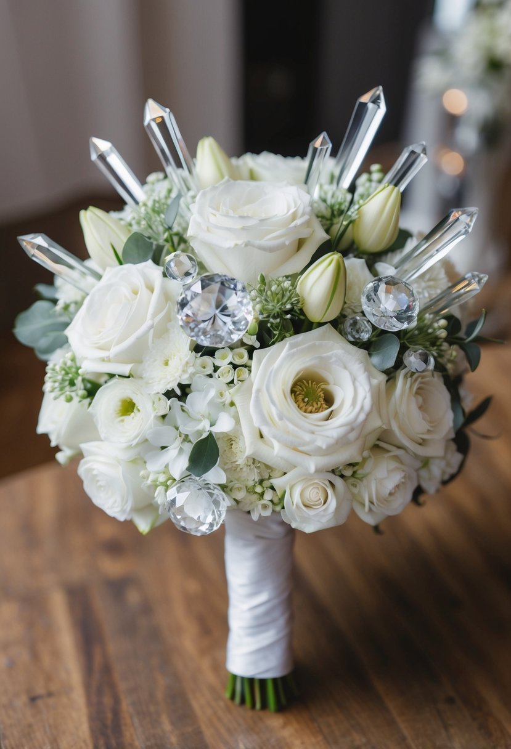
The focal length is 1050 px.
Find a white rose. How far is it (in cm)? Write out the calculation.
Position in the image: (328, 397)
Endpoints: (243, 432), (381, 373)
Apparent span = sqrt((381 - 243)^2 + (432 - 373)^2) = 150 px
Physical span: about 7.1 cm
Distance = focal length * physical span / apparent span = 1050 * 7.1 / 150 = 49.7 cm
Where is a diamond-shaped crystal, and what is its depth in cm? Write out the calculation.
Position in the image: (360, 135)
Endpoints: (339, 186), (378, 86)
Apparent span = sqrt((378 - 339)^2 + (186 - 86)^2) = 107 px
Physical span: about 5.7 cm
Distance = focal length * physical span / apparent span = 1050 * 5.7 / 107 = 55.9 cm
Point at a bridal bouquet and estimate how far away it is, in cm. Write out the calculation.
Position in the image: (257, 357)
Endpoints: (253, 703), (257, 155)
Apparent span = sqrt((257 - 253)^2 + (703 - 155)^2) = 548 px
Physical span: about 27.5 cm
Distance = focal length * physical span / apparent span = 1050 * 27.5 / 548 = 52.7 cm
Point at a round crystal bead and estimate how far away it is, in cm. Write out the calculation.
Position in the image: (214, 310)
Endpoints: (177, 299), (251, 321)
Apparent span = sqrt((251 - 177)^2 + (321 - 299)^2) = 77 px
Physical span: about 3.6 cm
Distance = focal length * physical span / apparent span = 1050 * 3.6 / 77 = 49.1 cm
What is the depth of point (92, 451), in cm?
54.5
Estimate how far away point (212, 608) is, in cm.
66.0
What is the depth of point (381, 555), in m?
0.695
